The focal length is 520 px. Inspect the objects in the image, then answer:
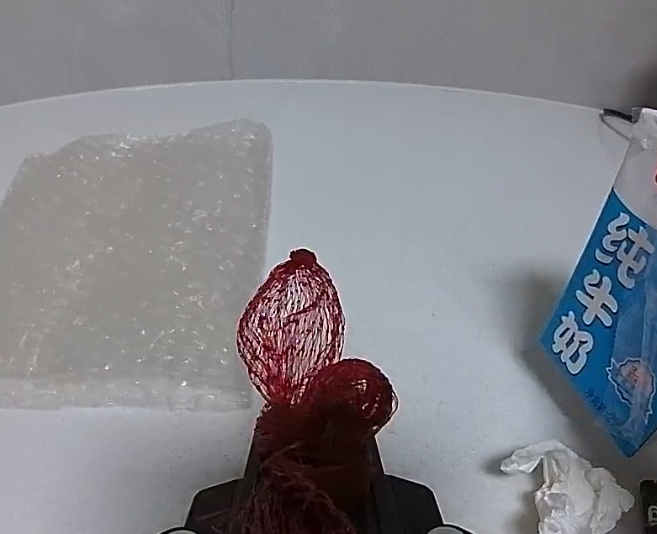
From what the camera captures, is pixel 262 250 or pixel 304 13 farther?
pixel 304 13

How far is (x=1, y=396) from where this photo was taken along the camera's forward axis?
0.598 ft

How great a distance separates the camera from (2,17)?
35.5cm

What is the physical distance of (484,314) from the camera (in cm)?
24.8

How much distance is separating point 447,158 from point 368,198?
3.67 inches

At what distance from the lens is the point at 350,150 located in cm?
36.4

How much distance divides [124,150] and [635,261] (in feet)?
1.058

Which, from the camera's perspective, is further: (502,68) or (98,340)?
(502,68)

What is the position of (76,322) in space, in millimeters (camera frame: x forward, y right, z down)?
(219, -116, 24)

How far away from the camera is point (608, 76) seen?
0.495m

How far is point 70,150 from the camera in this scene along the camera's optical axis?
338 mm

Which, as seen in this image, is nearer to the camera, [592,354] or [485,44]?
[592,354]

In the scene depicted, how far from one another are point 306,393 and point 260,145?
28.5cm

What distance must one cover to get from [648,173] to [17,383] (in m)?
0.251

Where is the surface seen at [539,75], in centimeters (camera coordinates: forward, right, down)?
(49.0, 22.2, -20.7)

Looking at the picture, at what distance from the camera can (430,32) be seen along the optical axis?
0.449 metres

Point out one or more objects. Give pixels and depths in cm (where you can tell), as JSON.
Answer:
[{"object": "red mesh net", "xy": [305, 378]}, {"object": "carton", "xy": [651, 293], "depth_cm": 14.6}]

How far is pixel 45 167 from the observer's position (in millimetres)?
322
